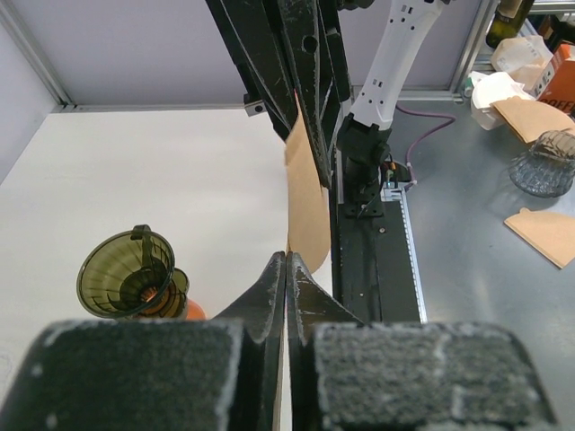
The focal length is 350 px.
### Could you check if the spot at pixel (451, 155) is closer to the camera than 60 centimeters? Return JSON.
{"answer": false}

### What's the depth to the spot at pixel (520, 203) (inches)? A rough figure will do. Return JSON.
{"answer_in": 26}

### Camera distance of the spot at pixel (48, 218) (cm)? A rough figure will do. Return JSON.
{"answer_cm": 69}

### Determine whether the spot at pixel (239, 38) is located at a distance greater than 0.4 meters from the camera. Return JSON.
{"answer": false}

